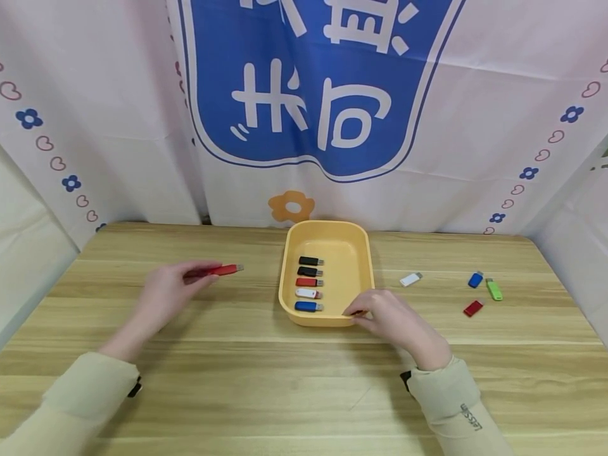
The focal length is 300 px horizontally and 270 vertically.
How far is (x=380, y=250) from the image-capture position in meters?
0.673

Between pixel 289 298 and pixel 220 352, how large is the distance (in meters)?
0.146

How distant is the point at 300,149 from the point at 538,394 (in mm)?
603

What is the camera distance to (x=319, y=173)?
61.0cm

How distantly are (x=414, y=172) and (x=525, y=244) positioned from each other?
37.4 cm

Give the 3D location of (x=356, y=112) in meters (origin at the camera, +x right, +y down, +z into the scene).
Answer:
(0.090, -0.217, 0.509)

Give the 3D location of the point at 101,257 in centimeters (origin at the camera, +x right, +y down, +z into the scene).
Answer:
(-39.7, 6.4, 65.4)

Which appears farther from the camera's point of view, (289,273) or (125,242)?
(125,242)

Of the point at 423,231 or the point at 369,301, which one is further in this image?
the point at 423,231

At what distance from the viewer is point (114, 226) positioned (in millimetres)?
729

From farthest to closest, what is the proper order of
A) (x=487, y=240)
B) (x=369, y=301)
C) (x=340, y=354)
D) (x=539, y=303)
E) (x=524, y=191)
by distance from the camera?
(x=487, y=240)
(x=524, y=191)
(x=539, y=303)
(x=340, y=354)
(x=369, y=301)

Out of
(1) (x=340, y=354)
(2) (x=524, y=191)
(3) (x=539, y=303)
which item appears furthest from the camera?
(2) (x=524, y=191)

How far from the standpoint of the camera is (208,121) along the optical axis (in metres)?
0.518

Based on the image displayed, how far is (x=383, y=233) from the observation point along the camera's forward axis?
0.721 meters

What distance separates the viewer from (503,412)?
424mm

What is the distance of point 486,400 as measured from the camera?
0.440m

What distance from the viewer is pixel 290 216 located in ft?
2.274

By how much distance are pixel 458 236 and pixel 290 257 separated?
0.415 metres

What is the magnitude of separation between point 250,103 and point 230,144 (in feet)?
0.300

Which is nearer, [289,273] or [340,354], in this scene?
[340,354]

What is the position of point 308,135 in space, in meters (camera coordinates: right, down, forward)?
(0.008, -0.184, 0.547)

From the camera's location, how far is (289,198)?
0.653 m

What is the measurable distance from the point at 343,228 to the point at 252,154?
0.809ft
